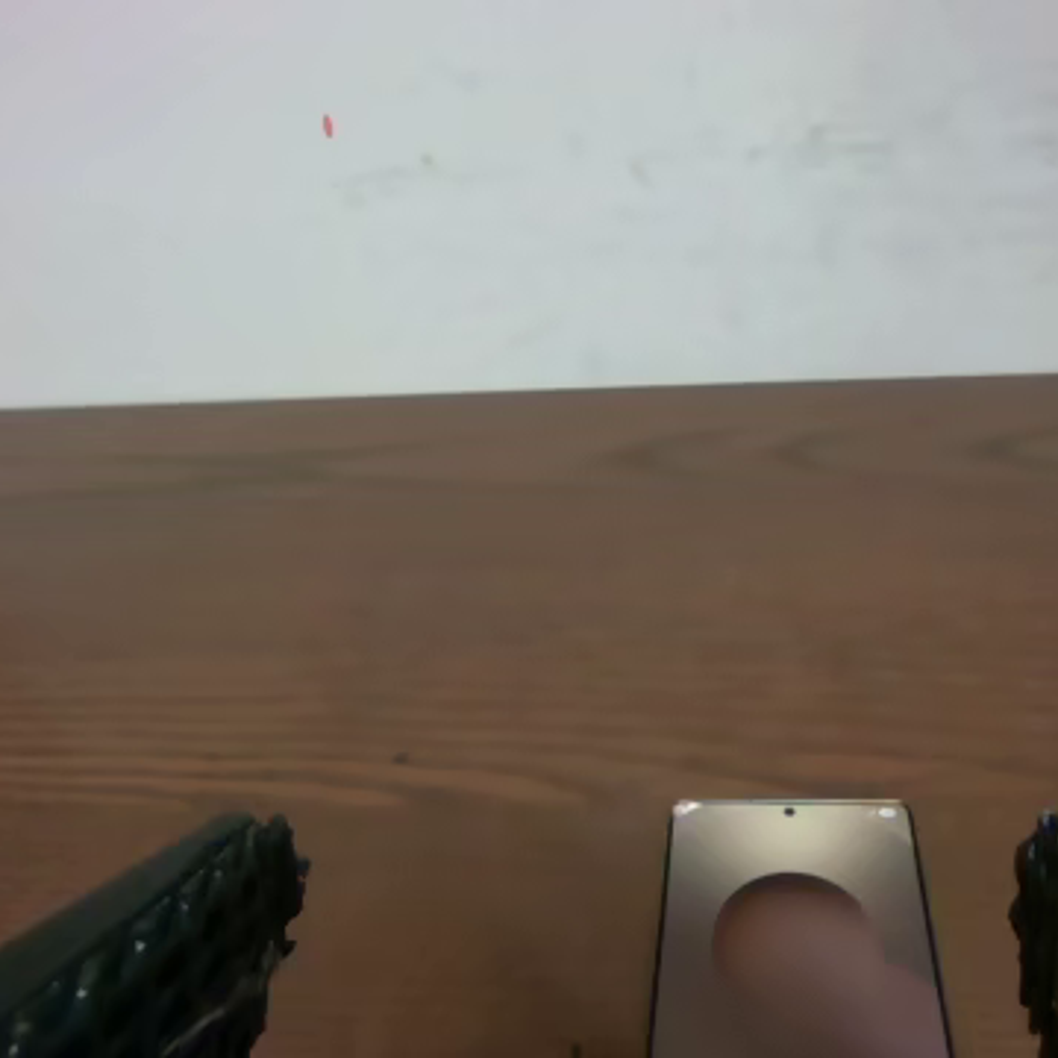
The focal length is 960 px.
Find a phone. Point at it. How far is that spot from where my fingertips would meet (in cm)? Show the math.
Where the fingertips would meet: pixel (648, 867), depth ≈ 9.5 cm
Phone: pixel (797, 950), depth ≈ 26.0 cm
Ahead = object depth − fingertip depth = 26.0 − 9.5 = 16.5 cm
Right of the fingertips ≈ 3.9 cm
Down from the fingertips ≈ 8.1 cm
Distance = √(ahead² + right² + down²) = √(16.5² + 3.9² + 8.1²) = 18.8 cm
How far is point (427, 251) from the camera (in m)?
0.574
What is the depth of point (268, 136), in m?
0.541
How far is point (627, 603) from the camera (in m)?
0.415
